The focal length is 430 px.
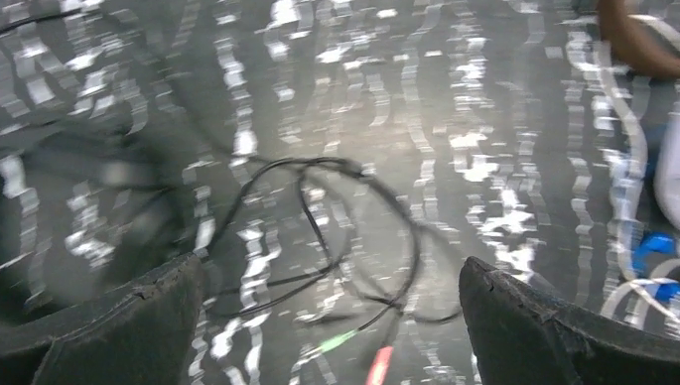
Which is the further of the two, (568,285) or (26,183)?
(568,285)

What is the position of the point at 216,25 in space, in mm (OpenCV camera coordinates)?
(-95, -129, 335)

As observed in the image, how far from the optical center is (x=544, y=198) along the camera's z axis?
0.367m

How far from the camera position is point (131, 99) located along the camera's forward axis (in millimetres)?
331

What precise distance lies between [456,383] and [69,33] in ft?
1.383

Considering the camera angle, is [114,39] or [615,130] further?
[615,130]

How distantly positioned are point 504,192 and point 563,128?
2.92 inches

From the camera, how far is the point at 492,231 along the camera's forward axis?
364mm

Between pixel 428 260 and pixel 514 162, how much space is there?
110 mm

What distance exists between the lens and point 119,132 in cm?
33.1

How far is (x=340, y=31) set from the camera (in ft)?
1.129

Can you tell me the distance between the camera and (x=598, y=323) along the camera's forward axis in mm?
85

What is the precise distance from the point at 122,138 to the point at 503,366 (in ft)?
1.045

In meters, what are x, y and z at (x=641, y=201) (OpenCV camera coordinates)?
(0.266, 0.008, 0.376)

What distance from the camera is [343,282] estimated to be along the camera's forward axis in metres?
0.354

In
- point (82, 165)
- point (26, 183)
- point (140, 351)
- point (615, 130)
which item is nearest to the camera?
point (140, 351)

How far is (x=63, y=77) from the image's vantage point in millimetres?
326

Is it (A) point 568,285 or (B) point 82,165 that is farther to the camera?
(A) point 568,285

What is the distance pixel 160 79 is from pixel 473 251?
288 mm

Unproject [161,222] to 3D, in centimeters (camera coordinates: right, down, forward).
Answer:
(-14.1, 2.4, 33.7)

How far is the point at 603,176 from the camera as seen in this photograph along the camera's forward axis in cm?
37.1

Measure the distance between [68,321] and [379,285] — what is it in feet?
0.955

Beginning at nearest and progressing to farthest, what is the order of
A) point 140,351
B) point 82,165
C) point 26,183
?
1. point 140,351
2. point 82,165
3. point 26,183
